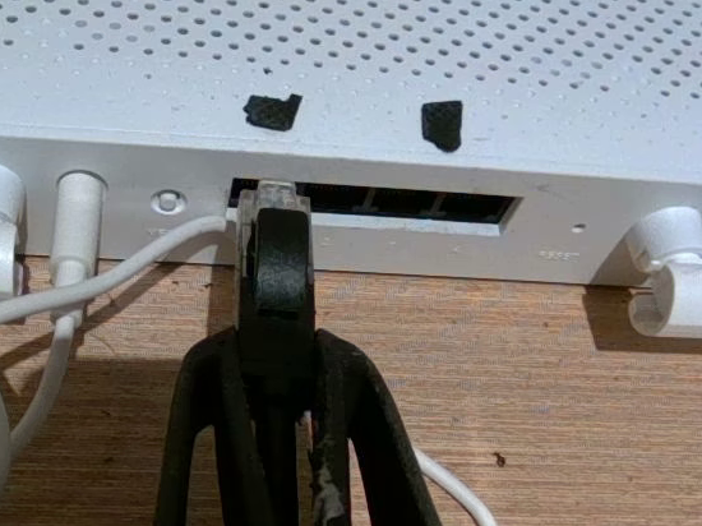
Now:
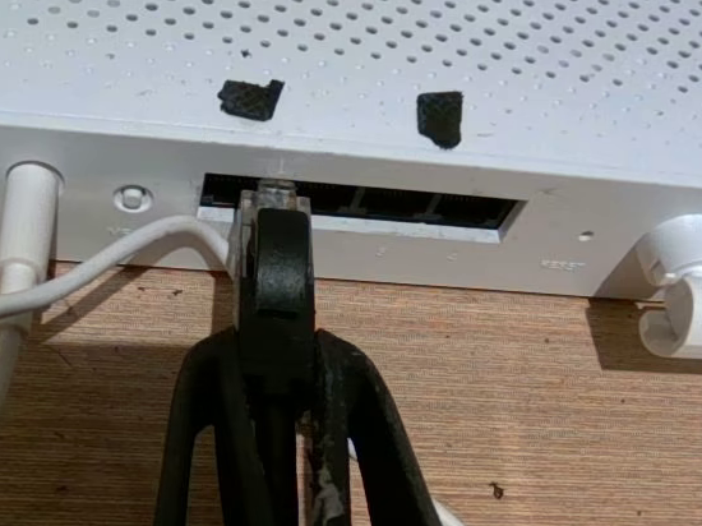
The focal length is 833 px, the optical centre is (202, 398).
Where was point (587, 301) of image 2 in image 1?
[583, 288]
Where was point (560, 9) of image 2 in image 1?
[553, 22]
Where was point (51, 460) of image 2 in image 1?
[99, 435]
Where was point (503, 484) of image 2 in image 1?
[505, 453]
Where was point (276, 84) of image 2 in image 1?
[295, 98]
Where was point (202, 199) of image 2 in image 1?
[229, 201]
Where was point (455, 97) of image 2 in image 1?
[455, 106]
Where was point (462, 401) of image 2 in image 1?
[468, 380]
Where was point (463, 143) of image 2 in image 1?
[463, 147]
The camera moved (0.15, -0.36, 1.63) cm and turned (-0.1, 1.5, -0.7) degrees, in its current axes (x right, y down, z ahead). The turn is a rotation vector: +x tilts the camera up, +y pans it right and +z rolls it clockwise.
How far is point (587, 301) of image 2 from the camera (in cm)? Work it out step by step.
Same point in image 1: (583, 288)
Lens distortion: small
Without the rotation = (583, 288) rotated by (0.1, -1.5, 0.7) degrees = (558, 292)
Disparity in x = 558 - 587 = -29 px
Pixels from centre = 558 - 202 = 356 px
Depth = (focal length * move right - pixels from centre * move ahead) / disparity = (833 * 0.15 - 356 * 1.63) / (-29) = (124.95 - 580.28) / (-29) = -455.33 / (-29) = 15.7 cm
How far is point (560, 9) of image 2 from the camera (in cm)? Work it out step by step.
Same point in image 1: (553, 22)
Lens distortion: small
Without the rotation = (553, 22) rotated by (0.1, -1.5, 0.7) degrees = (532, 28)
Disparity in x = 532 - 560 = -28 px
Pixels from centre = 532 - 202 = 330 px
Depth = (focal length * move right - pixels from centre * move ahead) / disparity = (833 * 0.15 - 330 * 1.63) / (-28) = (124.95 - 537.9) / (-28) = -412.95 / (-28) = 14.7 cm
